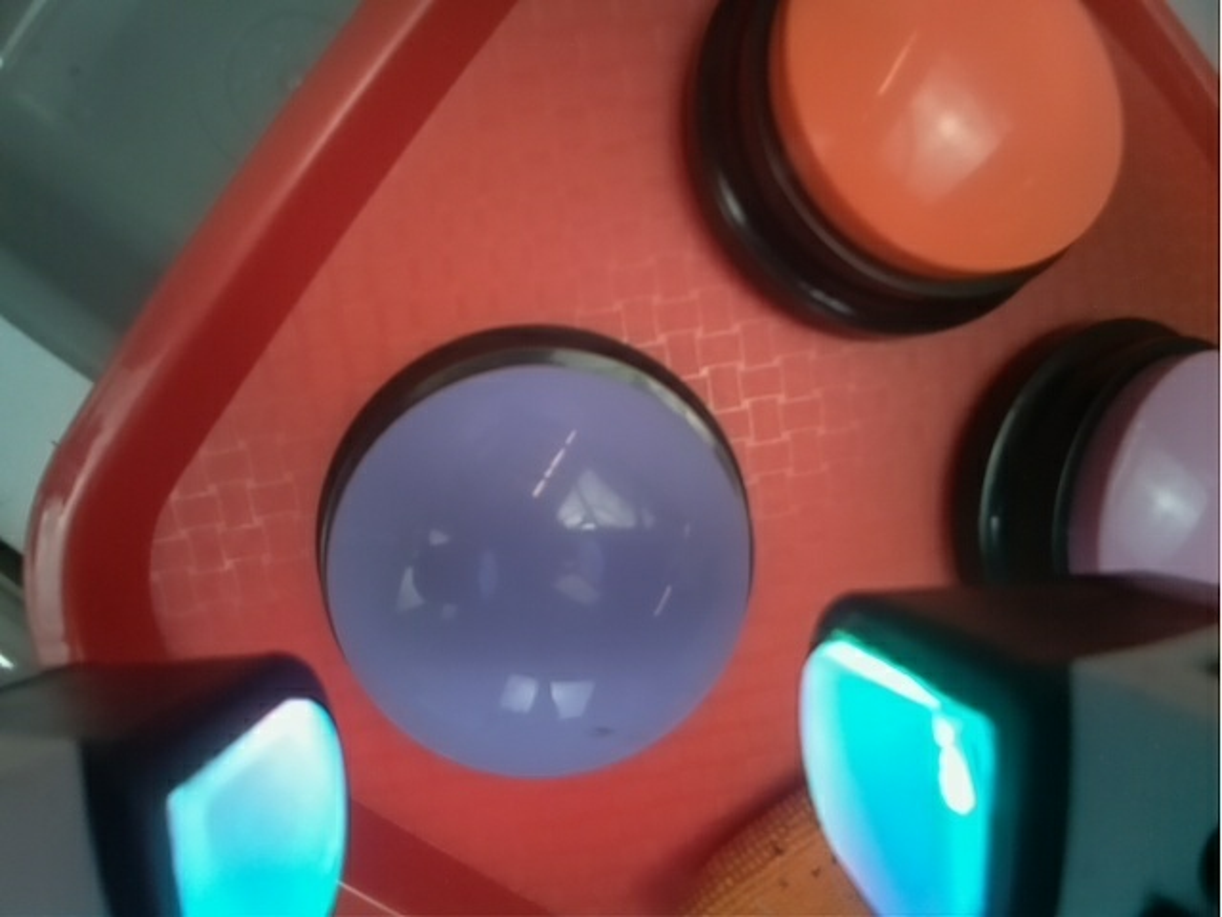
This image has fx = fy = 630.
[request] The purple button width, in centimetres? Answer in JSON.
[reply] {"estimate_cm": 7.0}
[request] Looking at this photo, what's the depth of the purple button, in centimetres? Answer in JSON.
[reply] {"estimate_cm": 10.0}
